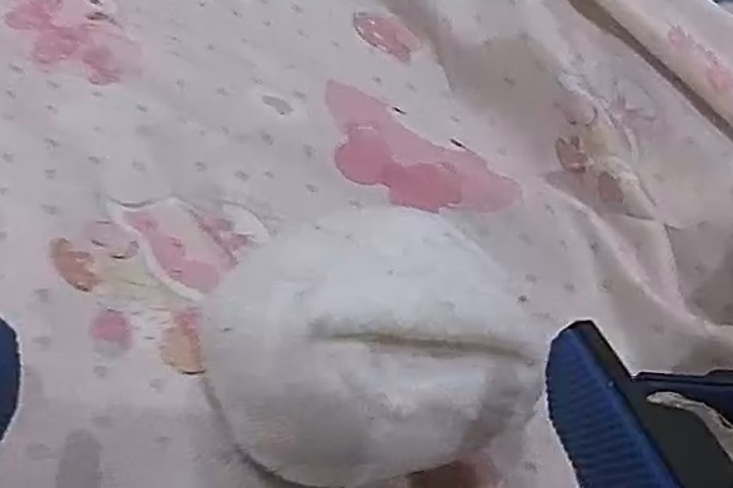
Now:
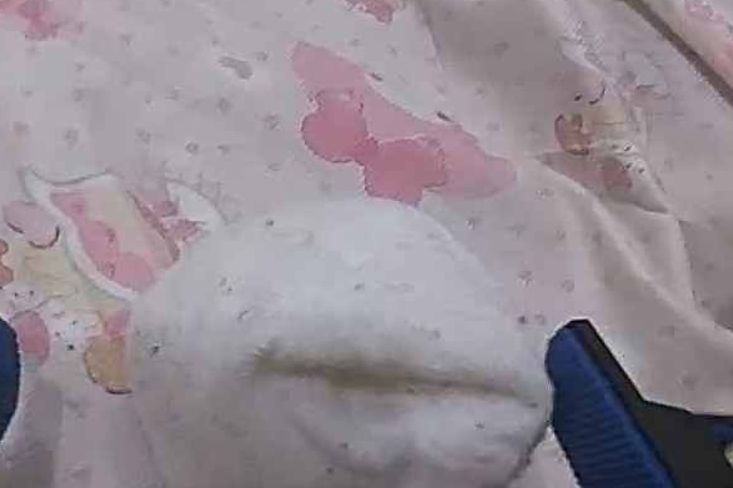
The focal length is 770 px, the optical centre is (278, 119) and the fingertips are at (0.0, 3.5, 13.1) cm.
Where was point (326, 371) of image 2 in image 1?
[367, 337]
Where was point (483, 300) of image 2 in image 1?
[493, 283]
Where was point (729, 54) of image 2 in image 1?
[709, 78]
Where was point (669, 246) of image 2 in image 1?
[658, 250]
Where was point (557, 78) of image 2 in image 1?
[556, 105]
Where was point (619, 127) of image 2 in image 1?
[611, 146]
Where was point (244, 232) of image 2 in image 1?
[295, 234]
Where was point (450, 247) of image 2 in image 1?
[464, 244]
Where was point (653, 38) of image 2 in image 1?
[641, 66]
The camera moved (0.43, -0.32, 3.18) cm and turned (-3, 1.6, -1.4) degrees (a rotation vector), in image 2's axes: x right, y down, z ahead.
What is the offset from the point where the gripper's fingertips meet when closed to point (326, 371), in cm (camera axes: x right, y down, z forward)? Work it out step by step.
Same point in image 1: (367, 337)
Lens distortion: small
Without the rotation = (367, 337) rotated by (3, -1.6, 1.4) degrees = (339, 295)
Parallax in y = 295 - 371 = -76 px
Pixels from centre = 295 - 119 = 176 px
Depth = (focal length × move down - pixels from centre × move ahead) / parallax = (770 × (-0.32) - 176 × 3.18) / (-76) = (-246.4 - 559.68) / (-76) = -806.08 / (-76) = 10.6 cm
Right of the camera = (x - centre x) × depth / focal length = (326 - 278) × 10.6 / 770 = 0.7 cm
Down from the camera = (y - centre y) × depth / focal length = (371 - 119) × 10.6 / 770 = 3.5 cm
From the fingertips = (right, down, depth) - fingertips = (0.7, 3.5, 10.6) - (0.0, 3.5, 13.1) = (0.7, 0.0, -2.5) cm
Between the fingers? yes
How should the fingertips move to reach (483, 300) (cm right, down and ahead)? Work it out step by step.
Same point in image 1: (493, 283)
Lens distortion: small
Without the rotation = (493, 283) rotated by (3, -1.6, 1.4) degrees = (465, 245)
Parallax in y = 245 - 300 = -55 px
Pixels from centre = 245 - 119 = 126 px
Depth = (focal length × move down - pixels from centre × move ahead) / parallax = (770 × (-0.32) - 126 × 3.18) / (-55) = (-246.4 - 400.68) / (-55) = -647.08 / (-55) = 11.8 cm
Right of the camera ≈ 3.3 cm
Down from the camera ≈ 2.9 cm
From the fingertips = (right, down, depth) - fingertips = (3.3, 2.9, 11.8) - (0.0, 3.5, 13.1) = (3.3, -0.6, -1.3) cm
Between the fingers? maybe
